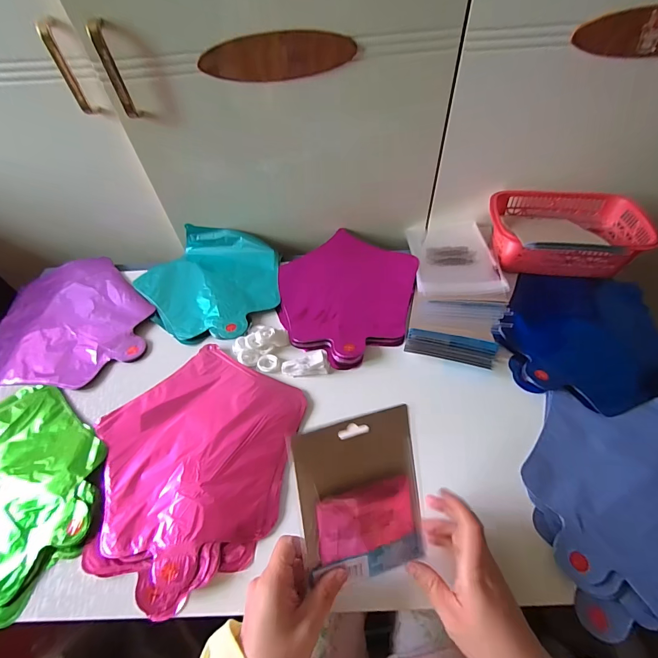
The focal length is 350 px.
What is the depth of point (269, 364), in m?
0.479
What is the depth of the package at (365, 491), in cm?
31.3
